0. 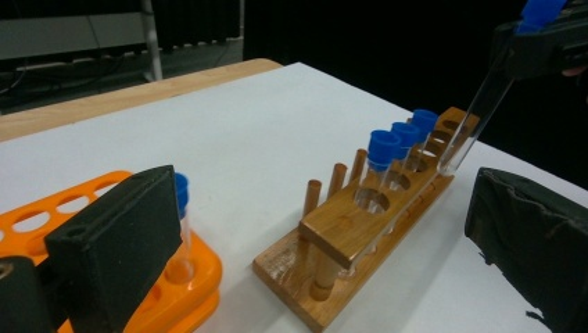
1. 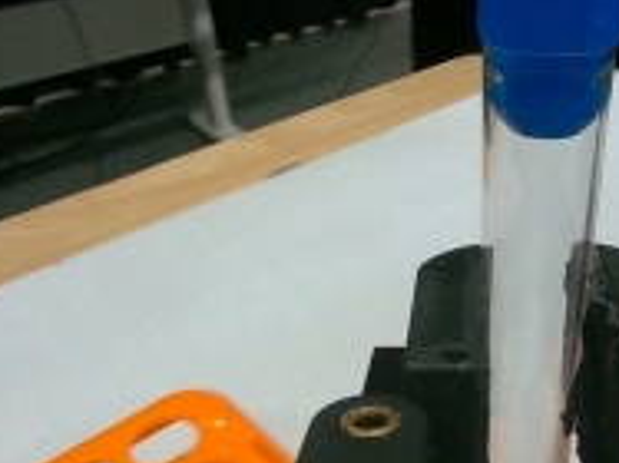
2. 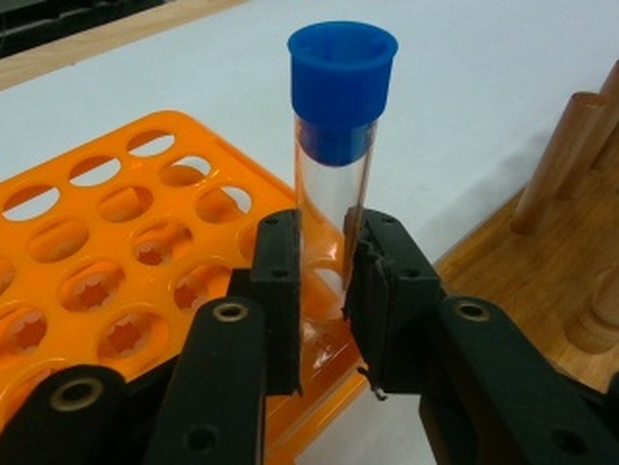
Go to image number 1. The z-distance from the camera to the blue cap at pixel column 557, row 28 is 59 mm.
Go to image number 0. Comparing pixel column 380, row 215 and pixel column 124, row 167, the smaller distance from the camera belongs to pixel column 380, row 215.
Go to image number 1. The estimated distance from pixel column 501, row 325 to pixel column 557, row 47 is 31 mm.
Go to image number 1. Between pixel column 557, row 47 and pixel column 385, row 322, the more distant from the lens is pixel column 385, row 322.
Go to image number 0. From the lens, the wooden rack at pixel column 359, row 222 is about 167 mm away.
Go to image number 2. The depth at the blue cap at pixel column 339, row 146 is 61 mm.
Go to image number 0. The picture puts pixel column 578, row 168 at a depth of 682 mm.
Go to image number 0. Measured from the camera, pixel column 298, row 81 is 528 mm away.
